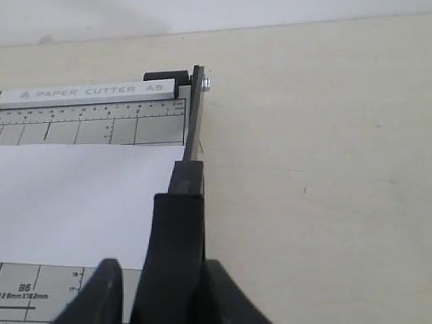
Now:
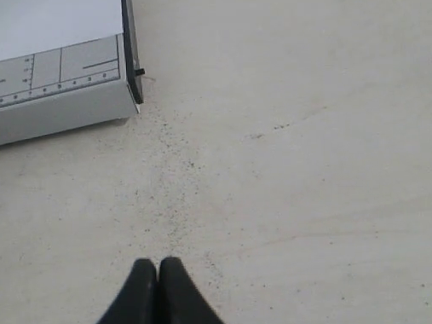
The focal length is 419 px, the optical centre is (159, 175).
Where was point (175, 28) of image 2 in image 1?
[238, 244]
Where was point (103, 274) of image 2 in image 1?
out of view
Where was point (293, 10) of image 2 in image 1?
[373, 265]
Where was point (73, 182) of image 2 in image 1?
out of view
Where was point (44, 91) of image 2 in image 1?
out of view
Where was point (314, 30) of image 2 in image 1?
[396, 303]
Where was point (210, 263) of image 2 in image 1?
out of view
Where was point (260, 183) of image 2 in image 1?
out of view
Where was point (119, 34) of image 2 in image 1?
hidden
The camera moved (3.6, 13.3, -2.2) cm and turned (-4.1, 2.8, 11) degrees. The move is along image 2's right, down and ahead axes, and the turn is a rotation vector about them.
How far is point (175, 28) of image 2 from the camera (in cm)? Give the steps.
Same point in image 1: (238, 244)
Lens distortion: small
With the camera's turn undone = (238, 244) rotated by (4.1, -2.8, -11) degrees = (225, 199)
Parallax in y = 199 - 28 = 171 px
Pixels from centre = 199 - 175 = 24 px
Depth = (focal length * move down - pixels from centre * move ahead) / parallax = (419 * 13.3 - 24 * (-2.2)) / 171 = (5572.7 - (-52.8)) / 171 = 5625.5 / 171 = 32.9 cm
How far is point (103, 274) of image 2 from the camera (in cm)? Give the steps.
Same point in image 1: out of view, so can't triangulate
Depth by eye ≈ 23.2 cm
